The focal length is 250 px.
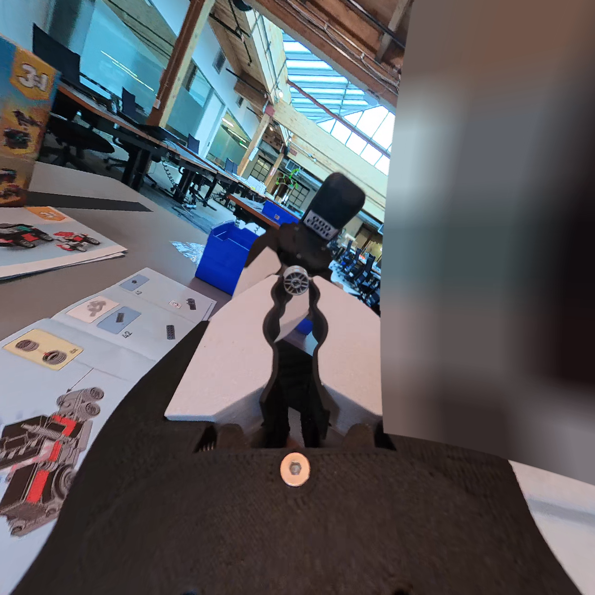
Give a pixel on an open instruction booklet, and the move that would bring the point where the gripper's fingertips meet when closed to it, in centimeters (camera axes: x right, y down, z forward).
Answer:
(96,338), offset (-19.7, 5.0, 10.2)

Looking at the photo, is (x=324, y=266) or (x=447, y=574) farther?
(x=324, y=266)

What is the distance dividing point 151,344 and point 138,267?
0.607ft

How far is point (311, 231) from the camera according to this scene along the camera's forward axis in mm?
306

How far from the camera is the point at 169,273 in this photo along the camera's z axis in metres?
0.44

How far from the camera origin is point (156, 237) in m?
0.55

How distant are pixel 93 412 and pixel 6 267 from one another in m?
0.20

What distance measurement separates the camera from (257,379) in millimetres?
72

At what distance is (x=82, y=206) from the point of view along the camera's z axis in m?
0.47

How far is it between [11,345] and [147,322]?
116mm

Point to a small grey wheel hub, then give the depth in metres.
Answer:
[295,282], 0.138 metres

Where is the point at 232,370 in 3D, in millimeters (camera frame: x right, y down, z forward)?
(-19, 22, 75)

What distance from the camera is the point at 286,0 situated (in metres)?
3.17

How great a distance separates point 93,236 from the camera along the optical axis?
1.298ft

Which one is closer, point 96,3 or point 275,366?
point 275,366

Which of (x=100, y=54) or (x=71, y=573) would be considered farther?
(x=100, y=54)

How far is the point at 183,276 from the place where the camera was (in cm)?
46.1

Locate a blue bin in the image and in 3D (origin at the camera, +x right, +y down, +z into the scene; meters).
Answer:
[225, 254], at (-0.134, -0.080, 0.465)

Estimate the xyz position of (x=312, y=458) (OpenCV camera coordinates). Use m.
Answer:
(0.003, 0.033, 0.051)

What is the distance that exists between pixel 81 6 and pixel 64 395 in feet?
19.95
